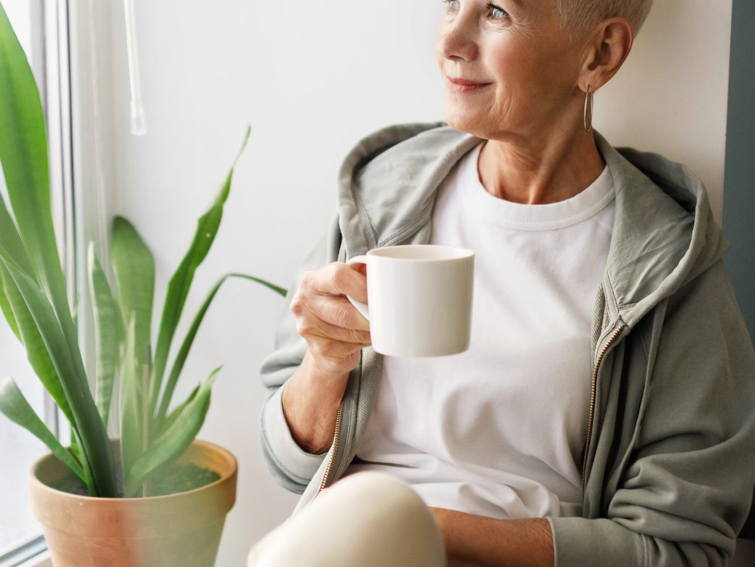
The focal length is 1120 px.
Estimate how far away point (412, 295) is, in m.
1.056
